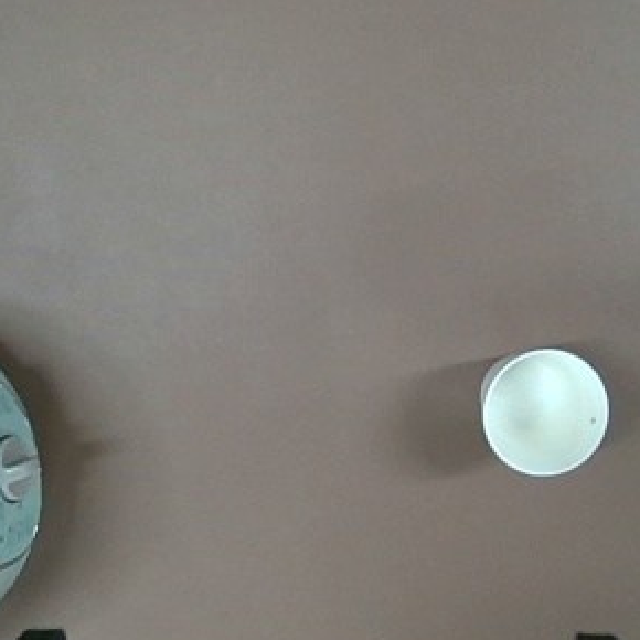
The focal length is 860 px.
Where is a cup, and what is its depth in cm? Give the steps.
Position in the image: (546, 402)
Endpoints: (482, 412), (608, 412)
Size in the image = 608 - 482 = 126 px
Actual size ≈ 7.6 cm
Distance from the camera = focal length · actual size / size in the image = 860 · 7.6 / 126 = 51.9 cm
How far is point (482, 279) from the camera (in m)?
0.594
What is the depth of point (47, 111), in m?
0.578
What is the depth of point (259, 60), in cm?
57.6
